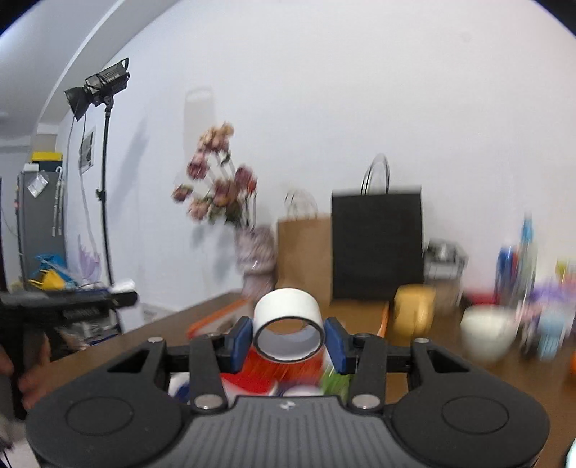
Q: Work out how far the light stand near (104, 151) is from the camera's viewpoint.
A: I'd estimate 34.1in.
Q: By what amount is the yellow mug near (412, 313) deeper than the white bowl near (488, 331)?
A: Depth difference is 7.3in.
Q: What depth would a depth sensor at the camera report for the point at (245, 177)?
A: That's 29.2in.
